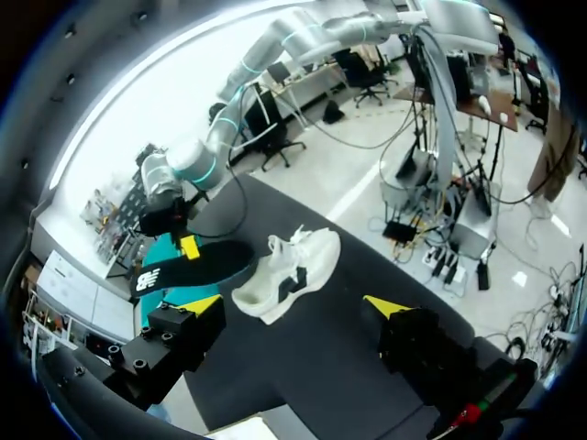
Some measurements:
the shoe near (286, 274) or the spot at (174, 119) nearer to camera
The shoe near (286, 274).
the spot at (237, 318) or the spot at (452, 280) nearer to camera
The spot at (237, 318).
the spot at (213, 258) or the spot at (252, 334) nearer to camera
The spot at (213, 258).
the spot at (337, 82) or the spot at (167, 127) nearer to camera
The spot at (167, 127).
